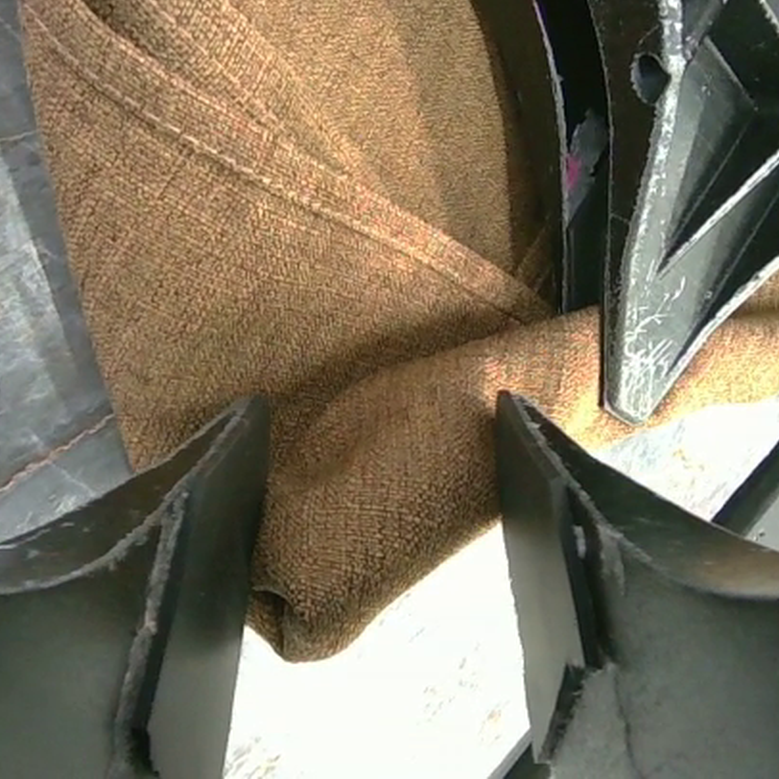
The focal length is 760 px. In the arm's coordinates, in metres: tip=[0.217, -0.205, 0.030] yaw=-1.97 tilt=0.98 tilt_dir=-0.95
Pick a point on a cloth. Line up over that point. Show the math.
Cloth: at (298, 212)
Spot straight below the gripper: (380, 415)
Error right in the picture ≈ -0.014 m
Error up in the picture ≈ 0.039 m
Picture right, in the arm's axes = (cos(yaw), sin(yaw)) = (cos(-1.97), sin(-1.97)) = (-0.389, -0.921)
Picture up, in the arm's axes = (-sin(yaw), cos(yaw)) = (0.921, -0.389)
Move = error right · picture right + error up · picture up = -0.014 · (-0.389, -0.921) + 0.039 · (0.921, -0.389) = (0.041, -0.002) m
New position = tip + move = (0.217, -0.205) + (0.041, -0.002) = (0.258, -0.207) m
Length of the move = √(0.041² + (-0.002)²) = 0.041 m
Lined up to begin with (within 0.02 m)? 0.041 ≥ 0.02, so no
